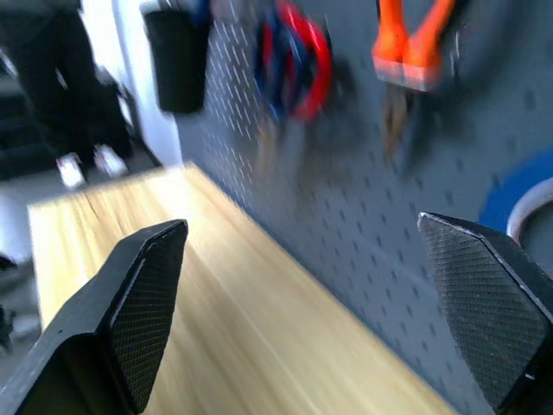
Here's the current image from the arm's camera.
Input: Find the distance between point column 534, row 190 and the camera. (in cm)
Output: Maybe 17.9 centimetres.
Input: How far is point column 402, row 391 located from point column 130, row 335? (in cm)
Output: It's about 31.9 centimetres.
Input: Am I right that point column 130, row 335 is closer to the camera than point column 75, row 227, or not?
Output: Yes.
